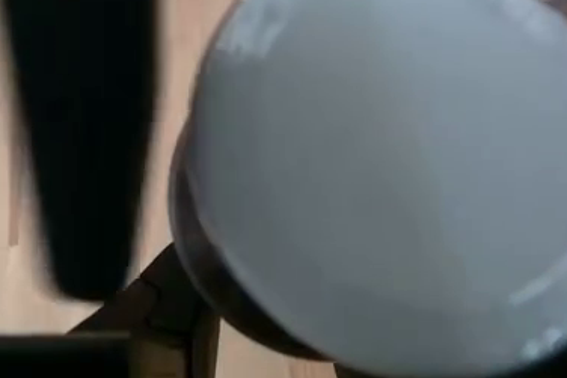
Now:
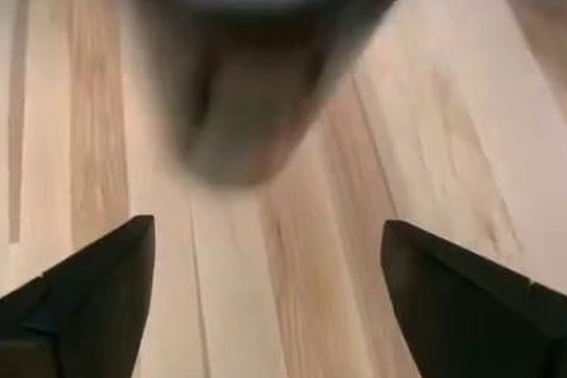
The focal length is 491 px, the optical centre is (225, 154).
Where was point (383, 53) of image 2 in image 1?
hidden
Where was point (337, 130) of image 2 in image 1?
hidden
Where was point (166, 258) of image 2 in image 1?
hidden
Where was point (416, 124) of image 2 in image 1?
hidden
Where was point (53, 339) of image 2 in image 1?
on the gripper
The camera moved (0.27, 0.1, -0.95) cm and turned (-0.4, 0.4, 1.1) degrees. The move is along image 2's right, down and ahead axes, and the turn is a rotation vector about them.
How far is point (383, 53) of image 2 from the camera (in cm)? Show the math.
In image 1: hidden, so can't triangulate
Estimated depth ≈ 31.2 cm
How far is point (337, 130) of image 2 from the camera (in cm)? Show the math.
In image 1: hidden, so can't triangulate
Estimated depth ≈ 30.4 cm
